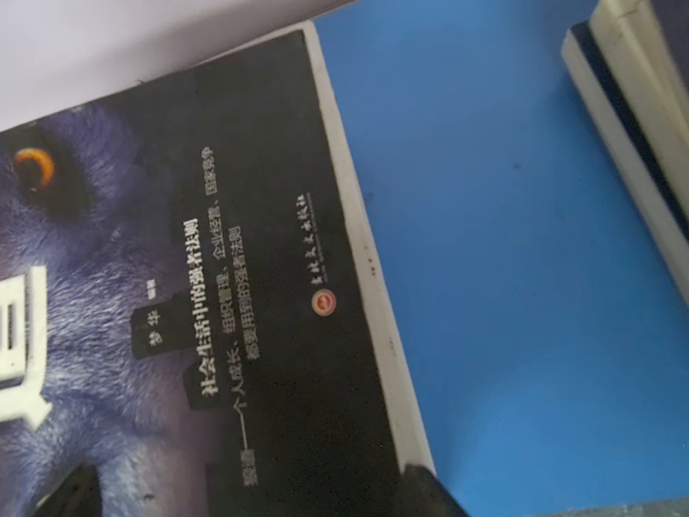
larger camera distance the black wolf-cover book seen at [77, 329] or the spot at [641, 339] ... the spot at [641, 339]
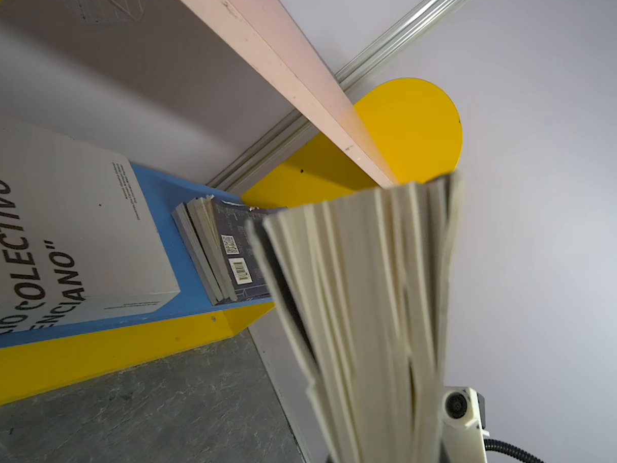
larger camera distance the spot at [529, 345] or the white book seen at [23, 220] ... the spot at [529, 345]
